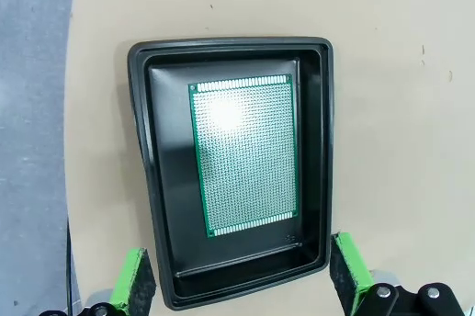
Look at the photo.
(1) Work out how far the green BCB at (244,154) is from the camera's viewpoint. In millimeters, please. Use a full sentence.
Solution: From the lens, the green BCB at (244,154) is about 249 millimeters away.
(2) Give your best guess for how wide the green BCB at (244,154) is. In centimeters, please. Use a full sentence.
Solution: The width across the green BCB at (244,154) works out to 8.0 centimeters.
